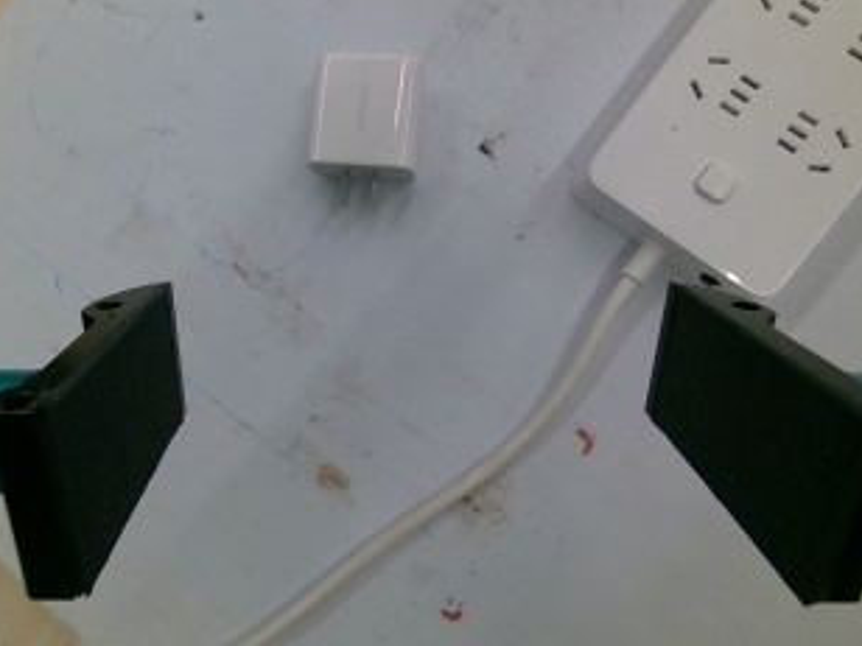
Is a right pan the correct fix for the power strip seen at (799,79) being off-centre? yes
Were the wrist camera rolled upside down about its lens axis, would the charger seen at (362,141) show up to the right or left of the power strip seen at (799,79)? right
